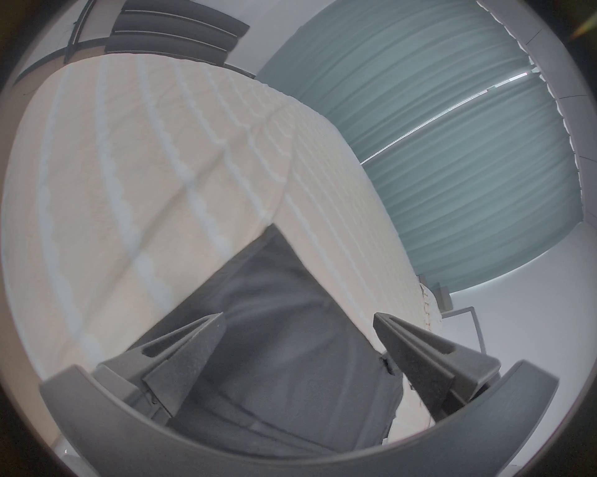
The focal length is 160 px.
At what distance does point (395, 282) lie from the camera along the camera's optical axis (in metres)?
0.584

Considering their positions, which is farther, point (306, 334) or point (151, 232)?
point (306, 334)

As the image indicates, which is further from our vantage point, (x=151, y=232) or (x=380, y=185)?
(x=380, y=185)

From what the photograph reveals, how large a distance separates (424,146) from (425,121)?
0.217 meters

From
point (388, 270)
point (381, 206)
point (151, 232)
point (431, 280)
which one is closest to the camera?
point (151, 232)

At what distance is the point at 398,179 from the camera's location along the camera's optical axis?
1225mm

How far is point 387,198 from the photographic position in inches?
52.57

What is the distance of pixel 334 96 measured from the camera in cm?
115.9

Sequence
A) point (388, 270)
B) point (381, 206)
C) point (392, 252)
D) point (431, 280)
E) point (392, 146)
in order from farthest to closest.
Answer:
point (431, 280), point (392, 146), point (381, 206), point (392, 252), point (388, 270)

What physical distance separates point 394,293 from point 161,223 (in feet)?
2.193

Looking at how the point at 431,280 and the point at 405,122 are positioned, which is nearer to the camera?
the point at 405,122

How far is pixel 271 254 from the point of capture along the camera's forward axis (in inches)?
7.67

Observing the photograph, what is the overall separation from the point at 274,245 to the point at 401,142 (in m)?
1.508

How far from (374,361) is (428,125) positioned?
1.630m

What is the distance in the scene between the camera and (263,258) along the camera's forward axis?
18.6cm

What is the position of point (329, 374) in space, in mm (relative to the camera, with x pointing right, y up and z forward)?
(44, -192, 184)

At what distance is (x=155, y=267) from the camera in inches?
4.38

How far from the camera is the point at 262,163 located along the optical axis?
0.265 meters

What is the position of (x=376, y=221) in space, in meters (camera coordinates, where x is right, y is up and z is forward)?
(0.367, 0.084, 0.706)

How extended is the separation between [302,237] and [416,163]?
1444 millimetres

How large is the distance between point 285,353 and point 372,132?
1600mm

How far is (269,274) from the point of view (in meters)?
0.184

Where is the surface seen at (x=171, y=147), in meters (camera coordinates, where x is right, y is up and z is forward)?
(-0.158, 0.114, 0.153)
